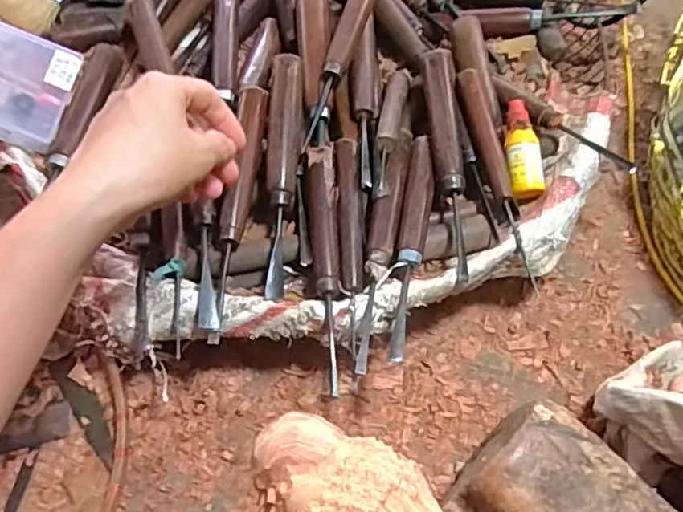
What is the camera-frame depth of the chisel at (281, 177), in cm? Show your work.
Edges: (290, 53), (276, 299)
Physical size parallel to the image plane ≈ 17.1 cm
Size in the image = √((290 - 276)² + (299 - 53)²) = 246 px
Focal length ≈ 610 px
Distance = focal length × physical size / size in the image = 610 × 17.1 / 246 = 42.4 cm
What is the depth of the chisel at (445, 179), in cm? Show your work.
Edges: (435, 49), (461, 284)
Physical size parallel to the image plane ≈ 17.2 cm
Size in the image = √((461 - 435)² + (284 - 49)²) = 236 px
Distance = focal length × physical size / size in the image = 610 × 17.2 / 236 = 44.5 cm
